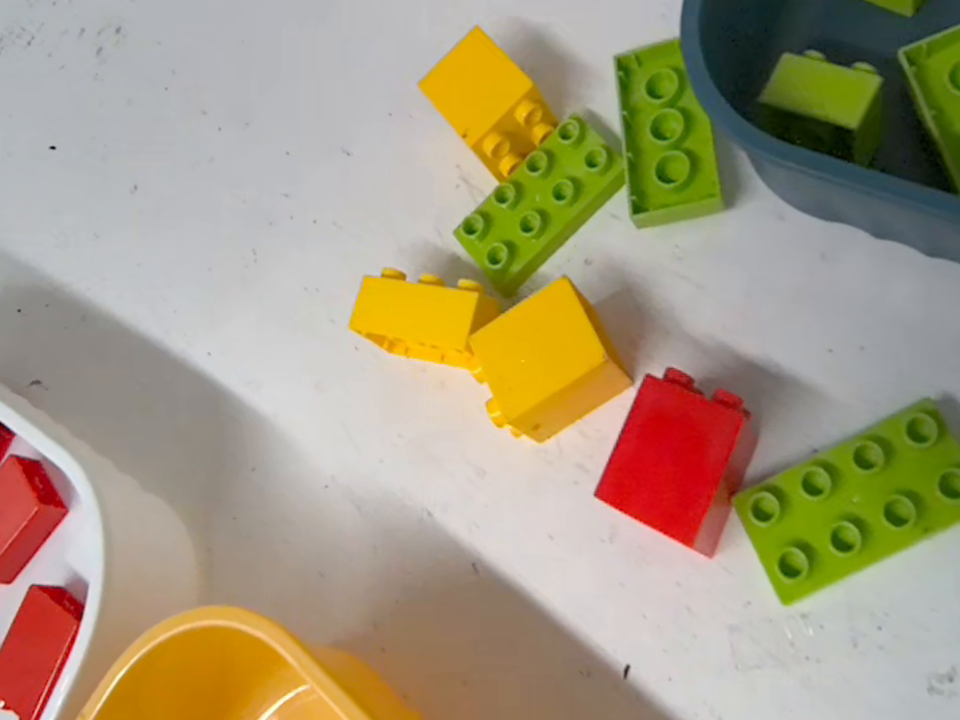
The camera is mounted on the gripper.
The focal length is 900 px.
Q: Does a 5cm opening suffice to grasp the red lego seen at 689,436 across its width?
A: yes
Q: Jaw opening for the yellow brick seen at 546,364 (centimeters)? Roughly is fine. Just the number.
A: 4
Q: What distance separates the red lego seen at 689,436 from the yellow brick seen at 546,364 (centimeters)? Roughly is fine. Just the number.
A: 5
